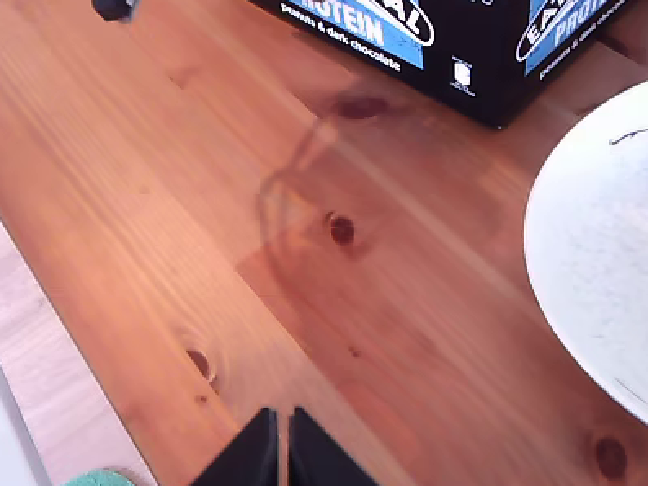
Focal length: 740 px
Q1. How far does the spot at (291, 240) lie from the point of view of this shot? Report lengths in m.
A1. 0.379 metres.

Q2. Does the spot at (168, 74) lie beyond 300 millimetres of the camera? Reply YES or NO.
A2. YES.

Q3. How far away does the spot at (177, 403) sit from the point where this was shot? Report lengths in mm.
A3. 335 millimetres.

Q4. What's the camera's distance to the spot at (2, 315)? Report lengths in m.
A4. 1.356 metres.

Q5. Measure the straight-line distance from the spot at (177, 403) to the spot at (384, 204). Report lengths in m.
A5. 0.144 metres.

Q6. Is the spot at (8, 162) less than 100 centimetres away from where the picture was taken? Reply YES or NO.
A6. YES.

